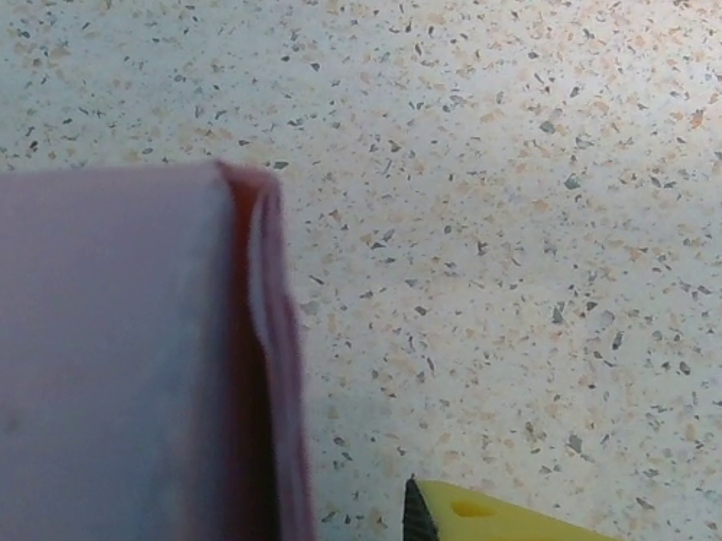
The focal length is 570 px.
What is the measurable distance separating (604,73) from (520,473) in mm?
114

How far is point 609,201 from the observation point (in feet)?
0.505

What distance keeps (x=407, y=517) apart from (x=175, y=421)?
5.3 cm

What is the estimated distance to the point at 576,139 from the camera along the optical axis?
15.8cm

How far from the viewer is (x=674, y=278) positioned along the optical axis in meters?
0.149

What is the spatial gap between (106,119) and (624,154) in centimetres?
14.0

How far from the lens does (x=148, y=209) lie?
13.6cm

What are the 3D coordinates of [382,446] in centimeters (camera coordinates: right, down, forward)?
(0.5, 4.1, 13.2)

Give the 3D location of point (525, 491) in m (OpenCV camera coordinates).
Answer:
(0.039, 0.052, 0.131)

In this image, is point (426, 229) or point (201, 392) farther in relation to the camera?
point (426, 229)

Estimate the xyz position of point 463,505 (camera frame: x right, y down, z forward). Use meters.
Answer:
(0.014, 0.033, 0.079)

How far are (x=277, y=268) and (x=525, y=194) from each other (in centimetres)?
6.8

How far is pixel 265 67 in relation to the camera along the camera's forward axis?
0.158 m

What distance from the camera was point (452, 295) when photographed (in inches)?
5.65

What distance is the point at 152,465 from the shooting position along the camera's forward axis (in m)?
0.110

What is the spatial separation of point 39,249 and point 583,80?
150 millimetres

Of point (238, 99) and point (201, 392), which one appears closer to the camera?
point (201, 392)

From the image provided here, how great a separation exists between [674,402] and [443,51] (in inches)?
4.39

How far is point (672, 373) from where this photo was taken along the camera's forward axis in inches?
5.59

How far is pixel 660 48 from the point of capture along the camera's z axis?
0.555 ft

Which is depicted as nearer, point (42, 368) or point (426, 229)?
point (42, 368)
